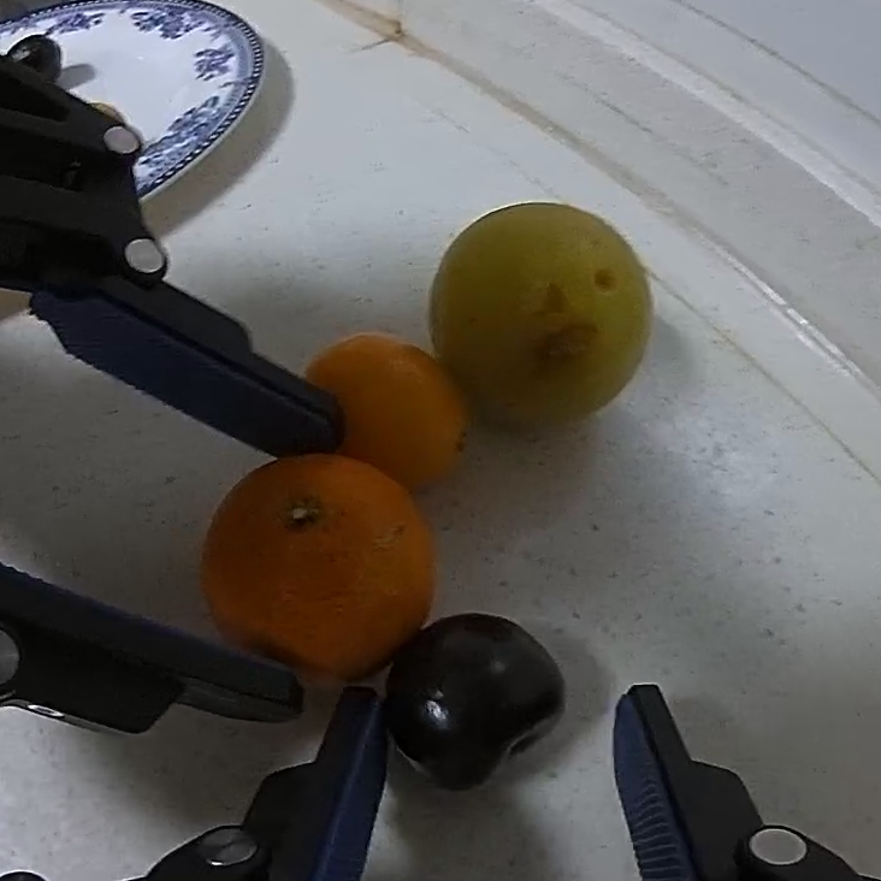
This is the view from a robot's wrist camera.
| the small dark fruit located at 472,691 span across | 3 cm |
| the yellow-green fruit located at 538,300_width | 4 cm |
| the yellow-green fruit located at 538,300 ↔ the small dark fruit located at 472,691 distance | 7 cm |
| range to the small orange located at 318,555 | 11 cm |
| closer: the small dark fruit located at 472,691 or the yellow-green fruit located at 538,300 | The small dark fruit |
